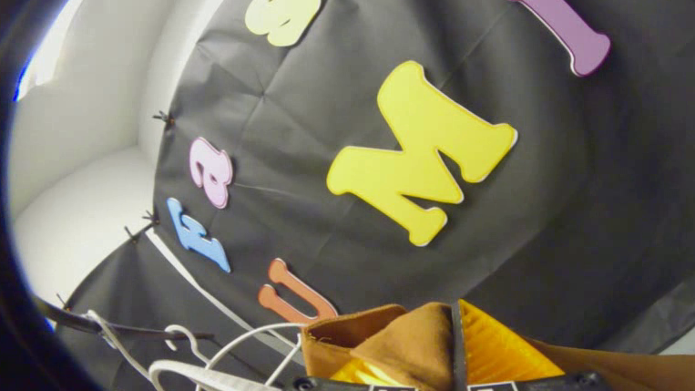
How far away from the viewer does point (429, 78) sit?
53.9cm

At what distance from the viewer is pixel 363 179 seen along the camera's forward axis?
650 mm

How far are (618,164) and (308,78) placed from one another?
75.5cm

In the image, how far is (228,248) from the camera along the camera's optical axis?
90.0 centimetres

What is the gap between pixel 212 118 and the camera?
0.789 meters

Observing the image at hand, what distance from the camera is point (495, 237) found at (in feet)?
1.907

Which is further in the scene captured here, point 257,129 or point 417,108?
point 257,129

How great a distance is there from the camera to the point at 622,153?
420 mm

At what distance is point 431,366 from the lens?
0.084 meters

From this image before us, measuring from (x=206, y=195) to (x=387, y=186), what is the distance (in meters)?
0.603

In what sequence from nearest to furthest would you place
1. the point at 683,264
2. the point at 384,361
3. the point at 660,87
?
the point at 384,361, the point at 660,87, the point at 683,264

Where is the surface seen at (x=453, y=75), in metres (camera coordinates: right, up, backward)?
(0.199, 0.278, -0.518)

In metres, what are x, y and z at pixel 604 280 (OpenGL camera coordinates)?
(0.645, -0.271, -0.516)

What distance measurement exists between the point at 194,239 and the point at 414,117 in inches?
34.95

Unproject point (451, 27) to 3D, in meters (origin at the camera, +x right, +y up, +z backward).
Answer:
(0.186, 0.398, -0.489)

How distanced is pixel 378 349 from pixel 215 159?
847 mm

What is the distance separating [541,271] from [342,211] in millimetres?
511

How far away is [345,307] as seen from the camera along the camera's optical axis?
31.11 inches

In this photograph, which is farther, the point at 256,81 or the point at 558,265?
the point at 256,81

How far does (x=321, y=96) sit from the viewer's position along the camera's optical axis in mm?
643

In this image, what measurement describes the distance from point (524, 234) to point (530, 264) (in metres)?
0.097

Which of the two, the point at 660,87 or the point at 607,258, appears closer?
the point at 660,87

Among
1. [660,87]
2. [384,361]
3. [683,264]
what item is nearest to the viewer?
[384,361]
